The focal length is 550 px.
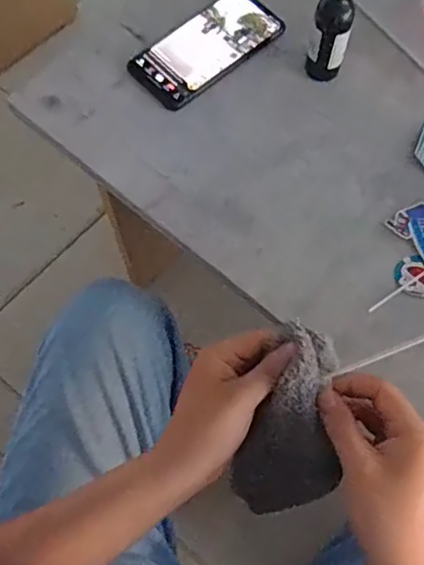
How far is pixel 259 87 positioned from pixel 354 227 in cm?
17.2

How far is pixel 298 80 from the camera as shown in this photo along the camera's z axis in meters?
0.56

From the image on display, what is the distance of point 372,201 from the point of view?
0.51 m

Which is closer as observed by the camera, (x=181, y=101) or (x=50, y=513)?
(x=50, y=513)

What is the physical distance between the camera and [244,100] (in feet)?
1.80

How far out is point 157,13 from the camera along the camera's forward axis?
0.58m

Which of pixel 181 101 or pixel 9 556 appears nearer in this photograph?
pixel 9 556

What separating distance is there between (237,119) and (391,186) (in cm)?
16.0

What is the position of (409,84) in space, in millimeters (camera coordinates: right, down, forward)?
(201, -200, 562)

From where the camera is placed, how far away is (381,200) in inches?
20.15

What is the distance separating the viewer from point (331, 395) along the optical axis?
1.028 ft

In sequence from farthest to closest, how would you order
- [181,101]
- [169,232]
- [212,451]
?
[181,101] → [169,232] → [212,451]

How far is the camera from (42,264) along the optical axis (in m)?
1.01

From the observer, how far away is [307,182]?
519 mm

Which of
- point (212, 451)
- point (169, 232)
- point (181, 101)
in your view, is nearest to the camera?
point (212, 451)

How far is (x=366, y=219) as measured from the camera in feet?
1.66

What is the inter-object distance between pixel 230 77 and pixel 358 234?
8.09 inches

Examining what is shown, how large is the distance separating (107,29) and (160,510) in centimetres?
47.7

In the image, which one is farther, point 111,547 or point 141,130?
point 141,130

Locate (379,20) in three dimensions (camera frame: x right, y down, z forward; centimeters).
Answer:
(18.0, -27.9, 60.0)

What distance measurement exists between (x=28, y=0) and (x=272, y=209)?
0.89 metres

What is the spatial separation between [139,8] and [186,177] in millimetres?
202

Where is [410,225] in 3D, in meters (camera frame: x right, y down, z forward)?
(0.183, -0.052, 0.500)
